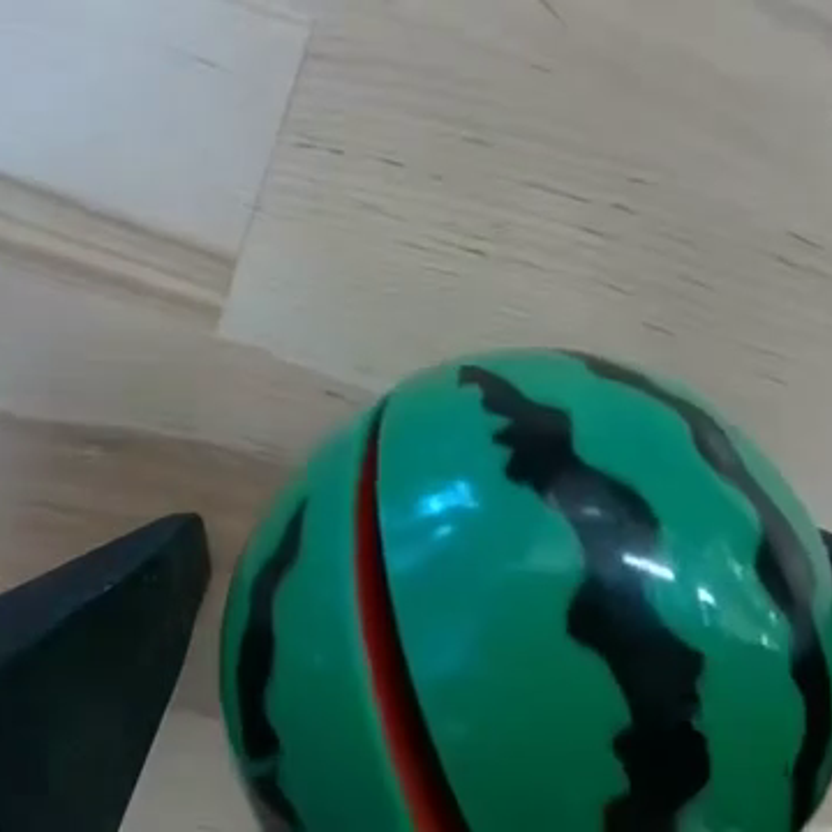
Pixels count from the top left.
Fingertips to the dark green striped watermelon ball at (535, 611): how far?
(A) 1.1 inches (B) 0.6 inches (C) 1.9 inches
C
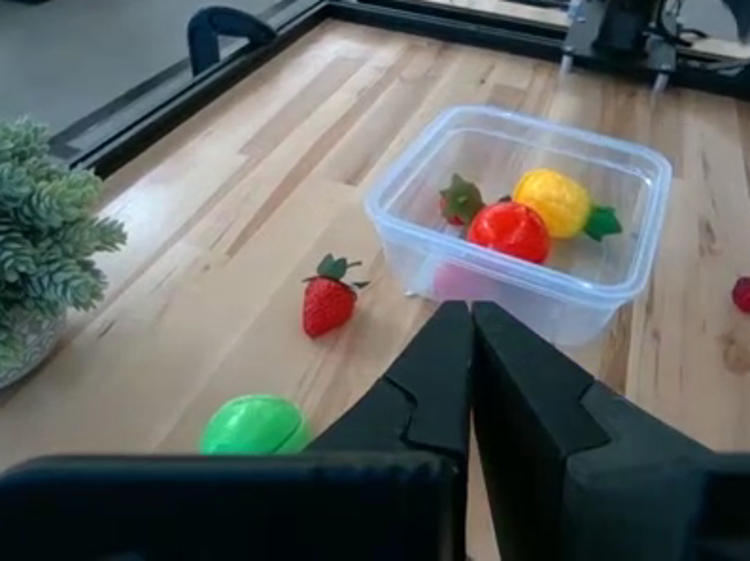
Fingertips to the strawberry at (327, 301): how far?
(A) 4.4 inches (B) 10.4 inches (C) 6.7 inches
B
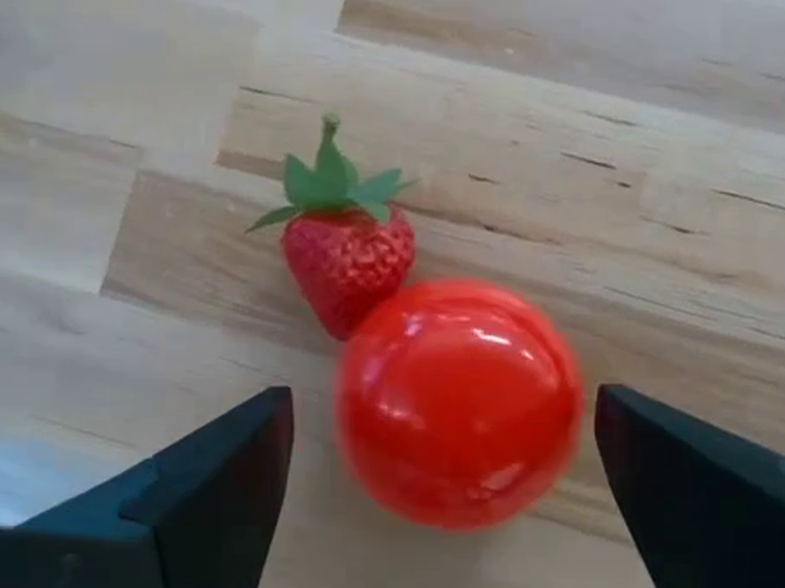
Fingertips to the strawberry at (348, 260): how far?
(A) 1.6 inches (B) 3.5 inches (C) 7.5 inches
A
